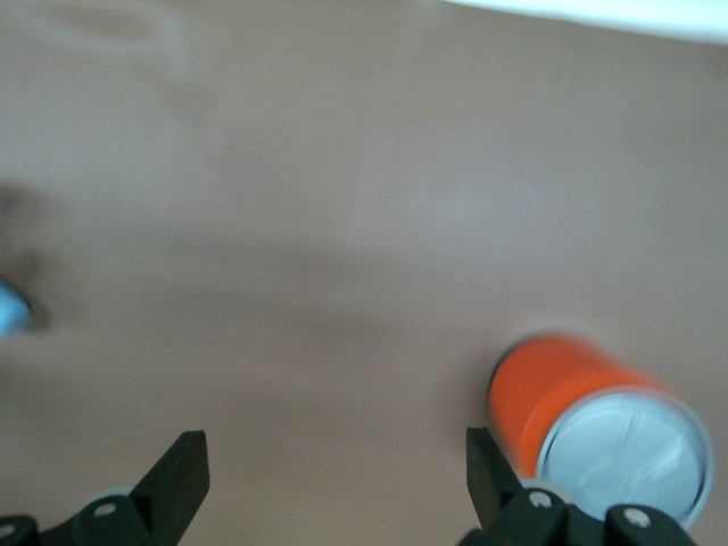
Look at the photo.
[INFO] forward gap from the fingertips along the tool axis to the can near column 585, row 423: 24.6 centimeters.
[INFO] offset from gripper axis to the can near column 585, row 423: Right: 22.5 centimeters, down: 11.4 centimeters.
